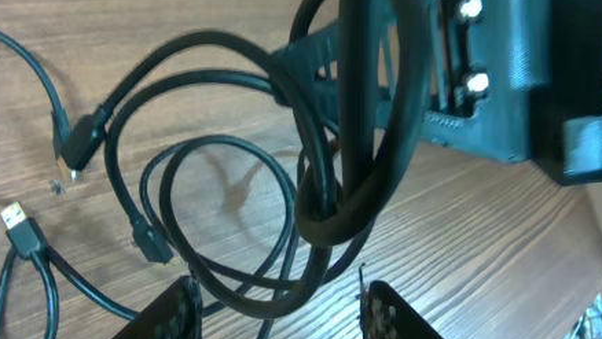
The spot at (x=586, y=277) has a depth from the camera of 730 millimetres.
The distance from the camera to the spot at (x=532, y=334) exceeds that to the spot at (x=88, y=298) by 300 millimetres.
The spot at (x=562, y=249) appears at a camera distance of 705 millimetres.
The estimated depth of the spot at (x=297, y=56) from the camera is 142 millimetres.
